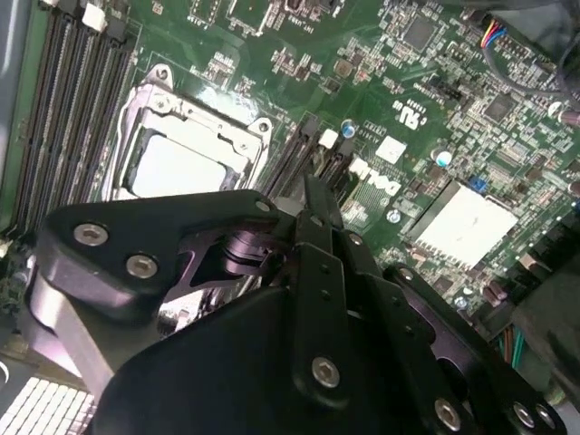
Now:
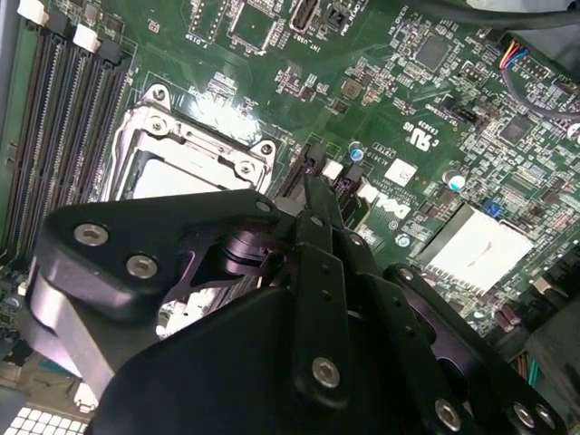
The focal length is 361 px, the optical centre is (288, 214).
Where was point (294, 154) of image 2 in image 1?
[290, 132]
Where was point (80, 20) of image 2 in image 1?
[89, 1]
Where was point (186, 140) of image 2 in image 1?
[187, 118]
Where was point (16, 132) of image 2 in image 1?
[27, 110]
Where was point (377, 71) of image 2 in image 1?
[367, 51]
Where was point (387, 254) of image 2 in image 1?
[378, 230]
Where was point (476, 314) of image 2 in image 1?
[465, 291]
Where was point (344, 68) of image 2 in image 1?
[336, 48]
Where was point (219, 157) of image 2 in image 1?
[219, 134]
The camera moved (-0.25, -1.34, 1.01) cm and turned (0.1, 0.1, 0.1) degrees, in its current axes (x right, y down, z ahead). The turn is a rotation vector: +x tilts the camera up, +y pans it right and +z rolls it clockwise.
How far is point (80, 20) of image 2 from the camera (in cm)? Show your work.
Same point in image 1: (89, 1)
Lens distortion: small
Without the rotation = (89, 1) rotated by (-0.1, -0.1, -0.1) degrees = (88, 2)
Parallax in y = 2 − 20 = -18 px
Pixels from centre = 2 − 214 = -212 px
Depth = (focal length × move down − pixels from centre × move ahead) ÷ parallax = (361 × (-1.34) − (-212) × 1.01) ÷ (-18) = (-483.74 − (-214.12)) ÷ (-18) = -269.62 ÷ (-18) = 15.0 cm
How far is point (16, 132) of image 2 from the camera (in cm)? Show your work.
Same point in image 1: (27, 110)
Lens distortion: small
Without the rotation = (27, 110) rotated by (-0.1, -0.1, -0.1) degrees = (26, 111)
Parallax in y = 111 − 132 = -21 px
Pixels from centre = 111 − 214 = -103 px
Depth = (focal length × move down − pixels from centre × move ahead) ÷ parallax = (361 × (-1.34) − (-103) × 1.01) ÷ (-21) = (-483.74 − (-104.03)) ÷ (-21) = -379.71 ÷ (-21) = 18.1 cm
